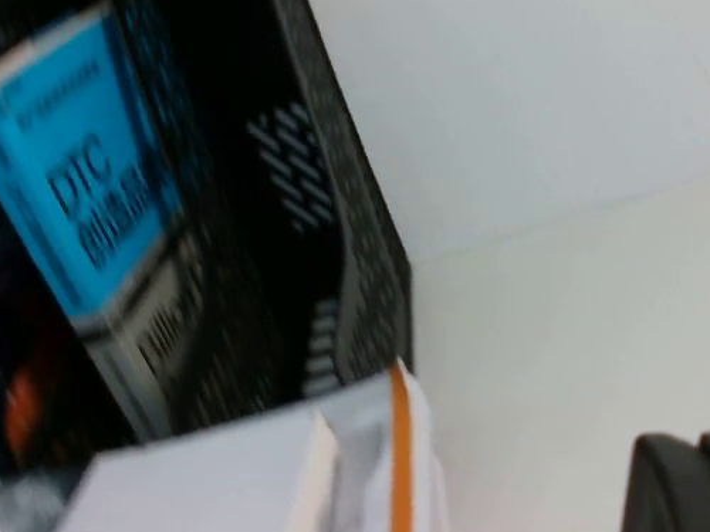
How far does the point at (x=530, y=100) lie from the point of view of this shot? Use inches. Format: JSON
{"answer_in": 21.8}
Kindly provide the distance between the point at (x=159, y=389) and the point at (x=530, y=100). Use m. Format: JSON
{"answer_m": 0.294}
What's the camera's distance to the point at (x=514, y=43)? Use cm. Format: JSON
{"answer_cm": 53.9}
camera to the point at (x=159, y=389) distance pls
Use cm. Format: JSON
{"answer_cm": 44.8}
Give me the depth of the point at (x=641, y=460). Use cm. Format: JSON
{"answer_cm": 11.3}
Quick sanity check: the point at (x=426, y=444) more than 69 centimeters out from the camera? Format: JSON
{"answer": false}
